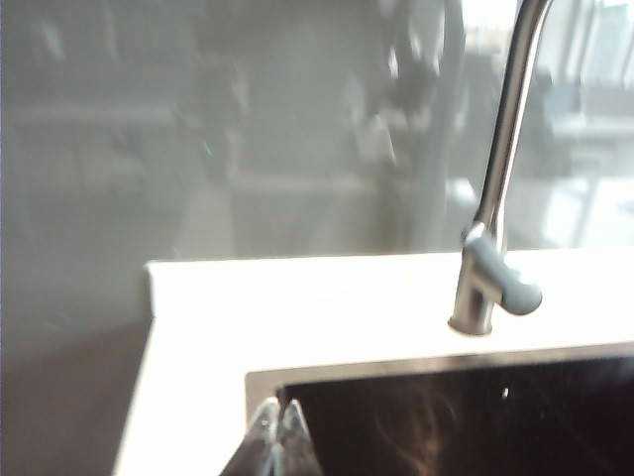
<question>Which is further off, point column 62, row 460 or point column 3, row 285?
Options: point column 62, row 460 | point column 3, row 285</question>
<answer>point column 62, row 460</answer>
<question>Distance from camera to point column 227, row 77: does it exceed 20 cm?
Options: No | Yes</question>
<answer>Yes</answer>
<question>In this picture, how far from the camera is point column 108, row 129?
Options: 91.6 cm | 42.4 cm</question>
<answer>42.4 cm</answer>
<question>Please estimate how far point column 227, row 77 lies from point column 3, row 285.
Options: 30.2 cm | 45.7 cm | 19.9 cm | 13.1 cm</question>
<answer>30.2 cm</answer>
<question>What's the camera's distance to point column 524, row 247?
Options: 82.6 cm | 57.6 cm | 40.1 cm</question>
<answer>57.6 cm</answer>
